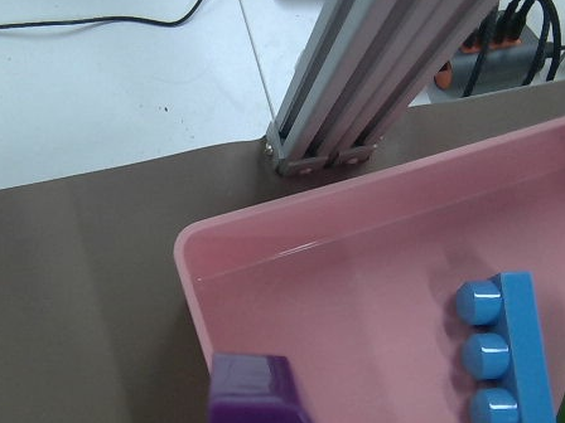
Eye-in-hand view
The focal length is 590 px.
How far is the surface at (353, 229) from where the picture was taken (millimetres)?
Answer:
I'd estimate 377 mm.
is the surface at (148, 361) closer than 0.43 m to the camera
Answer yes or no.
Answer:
yes
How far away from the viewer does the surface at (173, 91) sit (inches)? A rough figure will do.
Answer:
About 20 in.
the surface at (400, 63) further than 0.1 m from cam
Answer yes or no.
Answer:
yes
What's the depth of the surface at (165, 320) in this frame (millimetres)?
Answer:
343 mm.
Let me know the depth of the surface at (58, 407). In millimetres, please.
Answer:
Around 318 mm.
